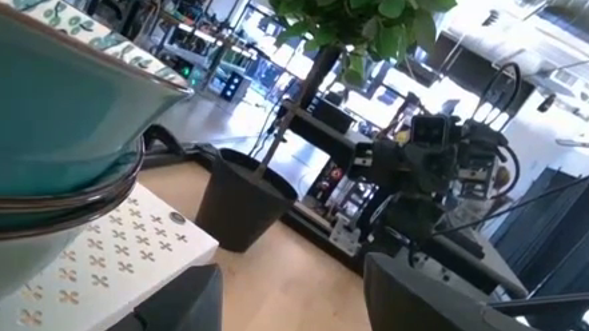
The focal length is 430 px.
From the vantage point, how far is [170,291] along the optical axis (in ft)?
0.267

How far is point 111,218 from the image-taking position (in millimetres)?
182

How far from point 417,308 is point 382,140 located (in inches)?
20.43

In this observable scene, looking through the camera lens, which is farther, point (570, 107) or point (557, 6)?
point (570, 107)

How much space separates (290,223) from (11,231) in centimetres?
68.8

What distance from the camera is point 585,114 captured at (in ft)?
16.721

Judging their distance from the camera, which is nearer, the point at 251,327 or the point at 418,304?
the point at 418,304

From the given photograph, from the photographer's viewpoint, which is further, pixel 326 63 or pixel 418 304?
pixel 326 63

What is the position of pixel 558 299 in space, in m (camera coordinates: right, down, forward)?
(0.428, 0.220, 0.733)

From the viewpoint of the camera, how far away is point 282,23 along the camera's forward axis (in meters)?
0.508

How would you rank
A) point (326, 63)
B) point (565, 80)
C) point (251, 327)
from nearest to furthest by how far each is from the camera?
point (251, 327)
point (326, 63)
point (565, 80)

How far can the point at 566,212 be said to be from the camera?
13.979ft

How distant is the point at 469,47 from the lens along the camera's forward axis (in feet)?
16.765

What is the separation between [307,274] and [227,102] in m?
4.332

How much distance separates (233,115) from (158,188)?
399.4 cm

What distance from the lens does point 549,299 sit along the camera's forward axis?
741mm

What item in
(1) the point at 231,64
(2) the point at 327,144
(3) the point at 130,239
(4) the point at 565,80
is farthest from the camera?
(4) the point at 565,80

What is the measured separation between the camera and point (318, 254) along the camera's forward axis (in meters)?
0.684

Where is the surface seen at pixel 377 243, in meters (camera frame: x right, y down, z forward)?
(0.139, 0.135, 0.751)

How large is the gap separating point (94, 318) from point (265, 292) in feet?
1.202

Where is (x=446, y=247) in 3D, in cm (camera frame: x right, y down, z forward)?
(39.1, 21.5, 115.4)

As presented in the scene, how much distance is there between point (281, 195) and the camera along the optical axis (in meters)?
0.579

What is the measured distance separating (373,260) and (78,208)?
66mm
